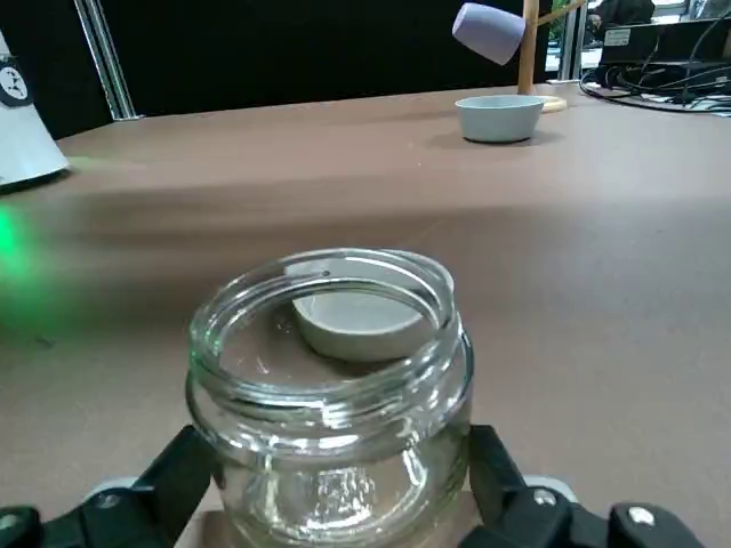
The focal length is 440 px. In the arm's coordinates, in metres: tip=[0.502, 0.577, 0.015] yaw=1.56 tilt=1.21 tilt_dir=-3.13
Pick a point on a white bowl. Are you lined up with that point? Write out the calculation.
White bowl: at (366, 312)
Going straight down, the gripper lands at: (346, 459)
Offset right in the picture ≈ 0.009 m
Offset up in the picture ≈ 0.051 m
Picture right, in the arm's axes = (cos(yaw), sin(yaw)) = (cos(1.56), sin(1.56)) = (0.011, 1.000)
Picture up, in the arm's axes = (-sin(yaw), cos(yaw)) = (-1.000, 0.011)
Move = offset right · picture right + offset up · picture up = 0.009 · (0.011, 1.000) + 0.051 · (-1.000, 0.011) = (-0.051, 0.010) m
Goal = tip + move = (0.502, 0.577) + (-0.051, 0.010) = (0.451, 0.587) m
Distance to move = √((-0.051)² + 0.010²) = 0.052 m
Lined up (within 0.02 m)? 0.052 ≥ 0.02, so no
